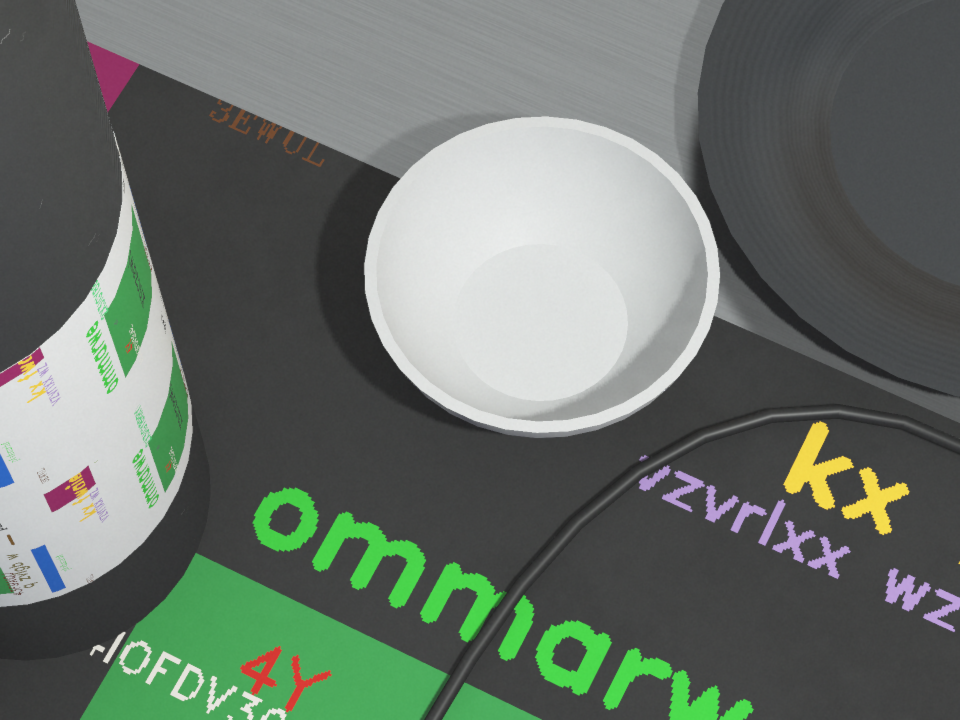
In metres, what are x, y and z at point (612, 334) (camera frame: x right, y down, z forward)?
(0.035, -0.007, 0.627)

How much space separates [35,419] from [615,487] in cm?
17.9

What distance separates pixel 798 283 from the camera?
2.039 feet

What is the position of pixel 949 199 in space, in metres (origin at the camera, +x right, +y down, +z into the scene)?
(0.126, -0.043, 0.643)

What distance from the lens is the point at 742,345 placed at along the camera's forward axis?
2.067 feet

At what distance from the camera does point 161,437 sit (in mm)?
543

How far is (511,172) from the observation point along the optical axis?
0.631 m

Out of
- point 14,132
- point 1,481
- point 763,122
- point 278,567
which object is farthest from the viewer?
point 763,122

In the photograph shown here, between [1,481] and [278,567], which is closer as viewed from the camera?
[1,481]

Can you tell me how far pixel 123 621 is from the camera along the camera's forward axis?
1.945 feet

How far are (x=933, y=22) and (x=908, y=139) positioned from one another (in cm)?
3.9

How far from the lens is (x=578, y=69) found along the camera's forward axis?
668 millimetres

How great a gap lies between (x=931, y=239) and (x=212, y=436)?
19.7 cm

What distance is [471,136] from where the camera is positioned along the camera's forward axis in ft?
2.032

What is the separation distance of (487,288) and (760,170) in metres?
0.079

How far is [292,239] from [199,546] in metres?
0.090

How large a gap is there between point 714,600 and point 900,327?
0.086 metres

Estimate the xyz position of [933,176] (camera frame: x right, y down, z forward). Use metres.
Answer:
(0.122, -0.049, 0.646)

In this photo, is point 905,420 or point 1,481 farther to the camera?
point 905,420

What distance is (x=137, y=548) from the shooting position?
56.6 centimetres

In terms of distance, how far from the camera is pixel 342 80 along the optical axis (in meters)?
0.668

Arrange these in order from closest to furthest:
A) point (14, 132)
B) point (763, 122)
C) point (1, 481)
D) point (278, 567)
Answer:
point (14, 132), point (1, 481), point (278, 567), point (763, 122)
